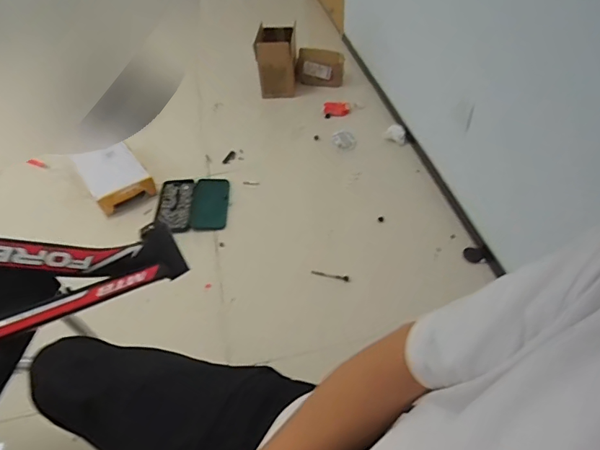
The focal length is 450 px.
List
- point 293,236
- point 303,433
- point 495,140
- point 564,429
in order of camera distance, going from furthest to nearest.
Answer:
point 293,236 → point 495,140 → point 303,433 → point 564,429

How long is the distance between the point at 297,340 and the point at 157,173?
801 mm

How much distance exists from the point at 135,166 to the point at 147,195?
8.16 inches

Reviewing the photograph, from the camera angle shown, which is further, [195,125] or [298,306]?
[195,125]

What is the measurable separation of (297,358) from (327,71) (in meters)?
1.275

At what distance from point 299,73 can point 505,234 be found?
1.159 m

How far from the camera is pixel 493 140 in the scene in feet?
3.677

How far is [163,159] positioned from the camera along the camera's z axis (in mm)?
1638

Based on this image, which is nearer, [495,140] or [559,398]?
[559,398]

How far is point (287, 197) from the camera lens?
1.611 m

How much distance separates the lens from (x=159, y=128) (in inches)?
67.22

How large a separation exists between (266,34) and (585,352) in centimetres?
182.5

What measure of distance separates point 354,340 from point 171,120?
110.3 cm

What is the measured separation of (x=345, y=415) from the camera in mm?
413

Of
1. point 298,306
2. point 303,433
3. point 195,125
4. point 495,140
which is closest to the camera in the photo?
point 303,433

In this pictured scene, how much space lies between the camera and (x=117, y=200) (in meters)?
1.551

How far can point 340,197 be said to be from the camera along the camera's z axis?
60.51 inches

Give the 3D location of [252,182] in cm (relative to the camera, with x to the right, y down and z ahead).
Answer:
(-17.6, -15.7, 165.6)

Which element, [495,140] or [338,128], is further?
[338,128]

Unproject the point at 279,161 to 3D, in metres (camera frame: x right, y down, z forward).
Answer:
(-0.079, -0.246, 1.739)

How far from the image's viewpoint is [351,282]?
1328 millimetres

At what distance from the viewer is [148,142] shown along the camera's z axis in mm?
1652

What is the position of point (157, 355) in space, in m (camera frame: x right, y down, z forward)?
(-0.197, 0.181, 0.628)
